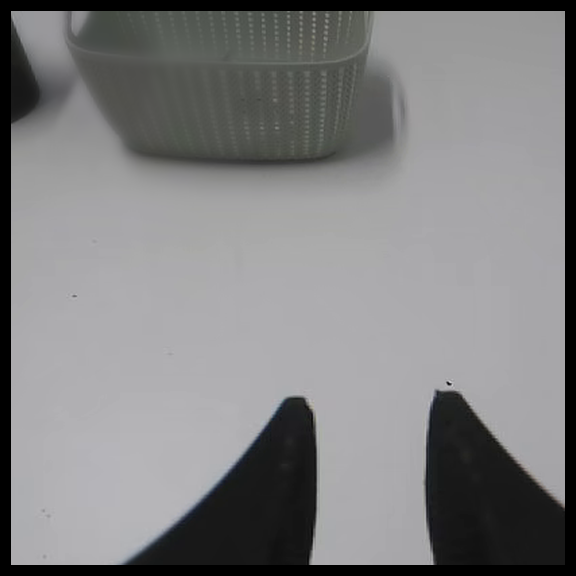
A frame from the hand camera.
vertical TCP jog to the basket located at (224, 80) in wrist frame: Up 31mm
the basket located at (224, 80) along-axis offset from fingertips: 351mm
